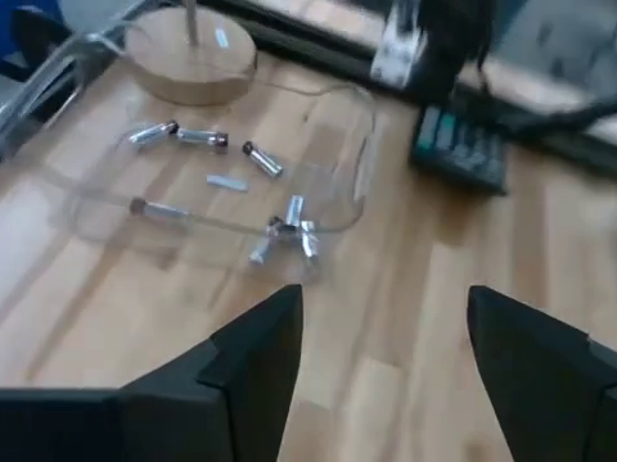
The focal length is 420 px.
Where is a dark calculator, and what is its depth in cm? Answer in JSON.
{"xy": [460, 141], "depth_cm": 50.2}
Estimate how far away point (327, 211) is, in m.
0.43
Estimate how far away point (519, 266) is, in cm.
45.0
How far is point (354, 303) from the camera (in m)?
0.38
